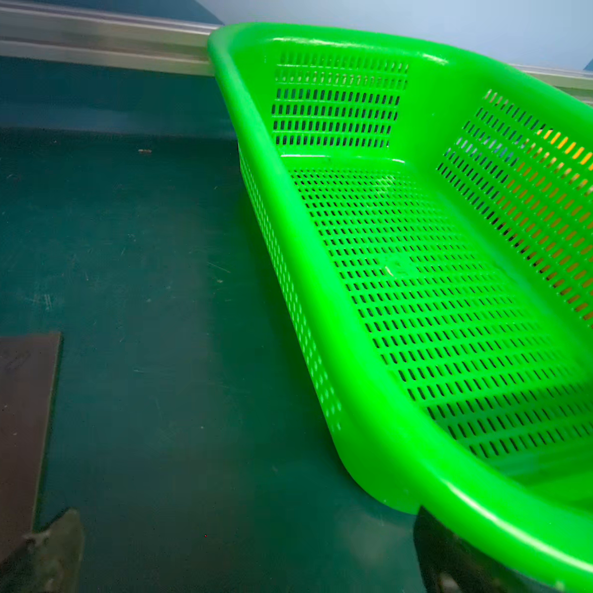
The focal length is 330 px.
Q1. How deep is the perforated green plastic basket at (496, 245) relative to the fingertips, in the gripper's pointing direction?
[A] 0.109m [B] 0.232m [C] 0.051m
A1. B

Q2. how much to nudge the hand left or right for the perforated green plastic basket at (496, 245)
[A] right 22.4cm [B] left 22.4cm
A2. A

